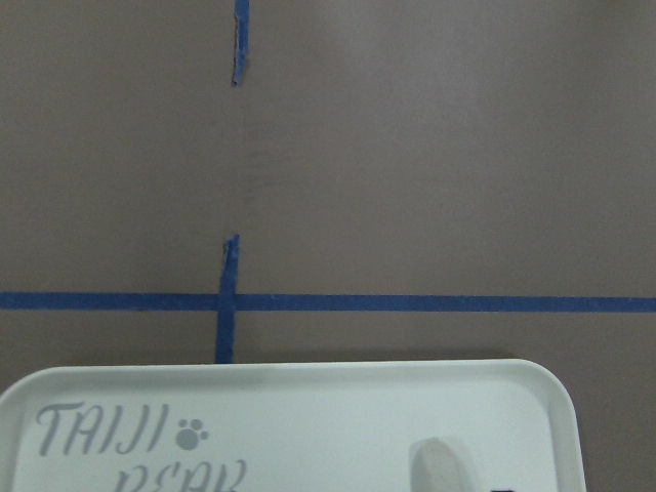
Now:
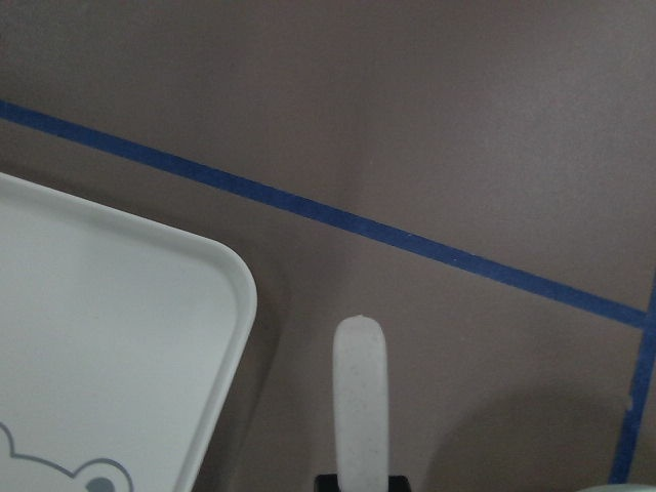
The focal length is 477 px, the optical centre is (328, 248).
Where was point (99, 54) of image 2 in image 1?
[331, 227]
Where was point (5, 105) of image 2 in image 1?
[271, 299]
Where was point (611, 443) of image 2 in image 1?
out of view
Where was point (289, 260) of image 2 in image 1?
[558, 351]
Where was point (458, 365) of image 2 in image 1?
out of view
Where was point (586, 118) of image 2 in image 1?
out of view
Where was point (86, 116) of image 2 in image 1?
[345, 285]
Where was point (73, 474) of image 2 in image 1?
out of view
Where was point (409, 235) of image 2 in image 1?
[629, 297]
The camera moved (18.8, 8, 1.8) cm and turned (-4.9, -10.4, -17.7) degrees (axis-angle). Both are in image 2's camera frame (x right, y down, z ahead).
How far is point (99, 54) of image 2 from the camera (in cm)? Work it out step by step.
Same point in image 1: (331, 227)
Lens distortion: small
With the camera's turn undone = (331, 227) rotated by (4.9, 10.4, 17.7) degrees = (431, 201)
Shift in x = 431 - 99 = 332 px
Pixels from centre = 431 - 328 = 103 px
Depth = (focal length * move right - pixels from centre * move ahead) / shift = (477 * 18.8 - 103 * 1.8) / 332 = (8967.6 - 185.4) / 332 = 8782.2 / 332 = 26.5 cm
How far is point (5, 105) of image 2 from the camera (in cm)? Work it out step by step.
Same point in image 1: (271, 299)
Lens distortion: small
With the camera's turn undone = (271, 299) rotated by (4.9, 10.4, 17.7) degrees = (350, 252)
Shift in x = 350 - 5 = 345 px
Pixels from centre = 350 - 328 = 22 px
Depth = (focal length * move right - pixels from centre * move ahead) / shift = (477 * 18.8 - 22 * 1.8) / 345 = (8967.6 - 39.6) / 345 = 8928 / 345 = 25.9 cm
